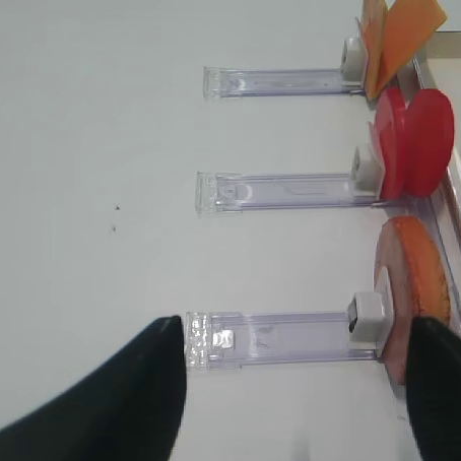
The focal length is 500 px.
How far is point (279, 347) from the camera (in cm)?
32.9
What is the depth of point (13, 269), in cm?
36.0
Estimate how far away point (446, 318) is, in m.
0.248
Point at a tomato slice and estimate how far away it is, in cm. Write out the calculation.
Location: (430, 116)
Edges: (428, 195), (430, 90)
Size in the image = sqrt((430 - 428)^2 + (195 - 90)^2) = 105 px
Real size ≈ 7.7 cm
Depth = focal length * real size / size in the image = 500 * 7.7 / 105 = 36.7 cm
